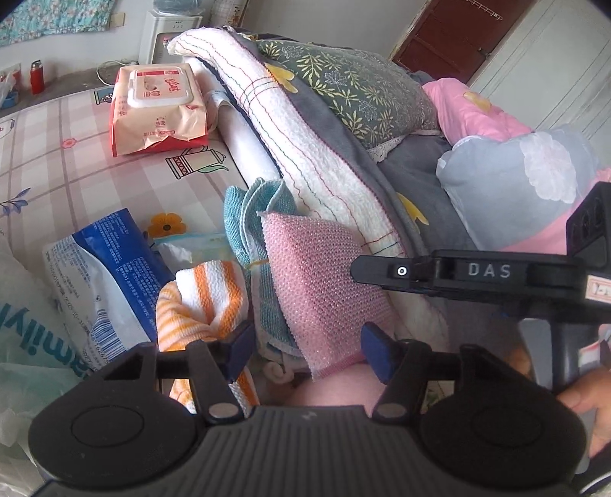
Depth to pixel [457, 480], please. I need it in centimetres. Round it.
Answer: 4
checking depth order, pixel [183, 411] or pixel [491, 177] nearer the camera?
Answer: pixel [183, 411]
If you stretched a string from pixel [247, 98] straight to pixel [457, 480], how long would it be, in centimetres? Round it.
Answer: 37
Between pixel [247, 98] and pixel [265, 297], which is nearer the lens?
Answer: pixel [265, 297]
Which is the far one, pixel [427, 70] or pixel [96, 379]?
Answer: pixel [427, 70]
